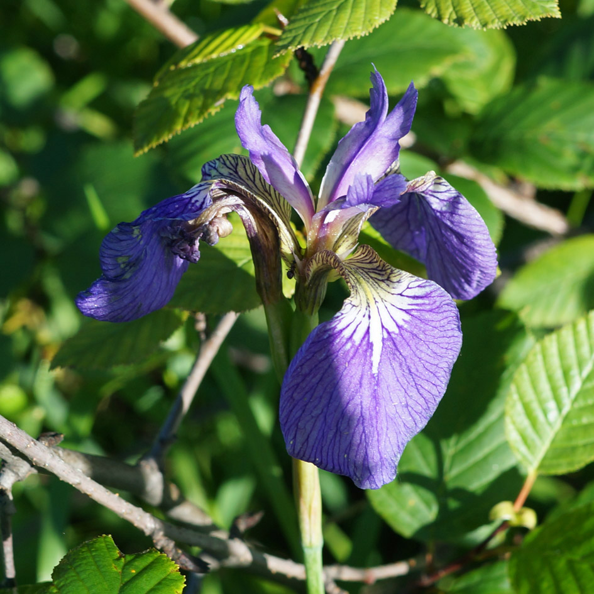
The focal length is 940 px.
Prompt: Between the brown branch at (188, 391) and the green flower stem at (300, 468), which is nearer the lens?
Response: the green flower stem

